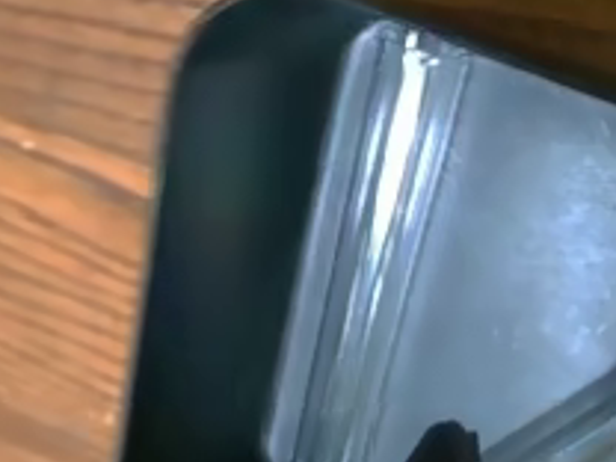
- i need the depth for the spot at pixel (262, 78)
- Roughly 17.1 cm from the viewpoint.
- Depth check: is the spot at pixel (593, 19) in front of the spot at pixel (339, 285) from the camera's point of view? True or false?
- True.
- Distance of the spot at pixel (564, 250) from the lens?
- It's roughly 18.1 cm from the lens.
